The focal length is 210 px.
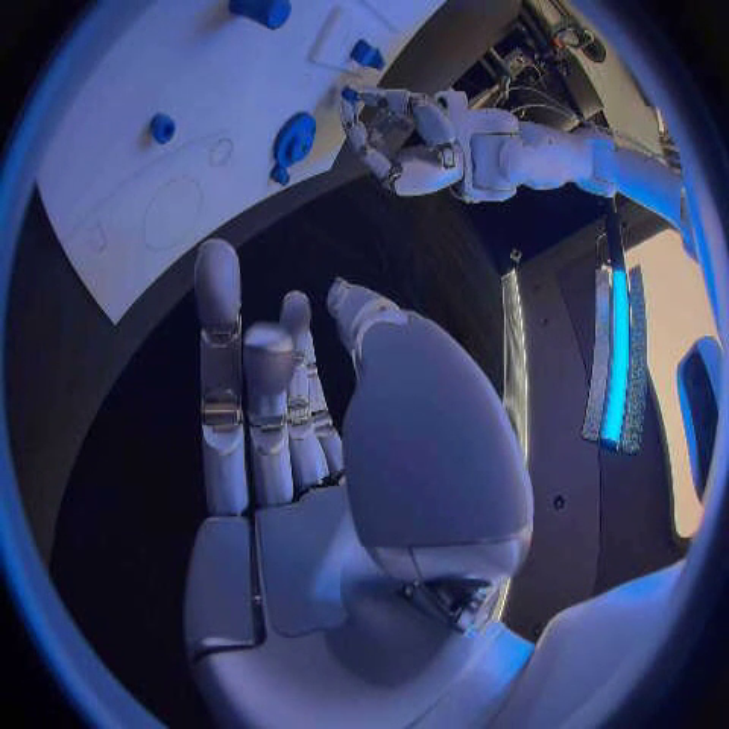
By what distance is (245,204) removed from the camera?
0.201m

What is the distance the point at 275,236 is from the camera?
1.090 ft

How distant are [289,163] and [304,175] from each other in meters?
0.096

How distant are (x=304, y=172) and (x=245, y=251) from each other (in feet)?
0.465

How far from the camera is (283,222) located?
1.119 ft

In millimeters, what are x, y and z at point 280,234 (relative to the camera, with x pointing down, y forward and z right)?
(-196, 339, -149)

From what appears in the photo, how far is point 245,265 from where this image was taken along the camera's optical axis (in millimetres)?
291

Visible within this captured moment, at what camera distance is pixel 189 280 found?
0.681ft

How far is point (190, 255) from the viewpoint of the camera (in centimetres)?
18.7

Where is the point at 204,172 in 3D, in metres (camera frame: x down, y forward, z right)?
(-0.134, 0.116, -0.135)

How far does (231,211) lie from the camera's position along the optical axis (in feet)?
0.618

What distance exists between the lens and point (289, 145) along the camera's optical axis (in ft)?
0.559

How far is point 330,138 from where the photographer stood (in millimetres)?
239

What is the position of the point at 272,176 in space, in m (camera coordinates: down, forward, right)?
(-0.188, 0.201, -0.109)
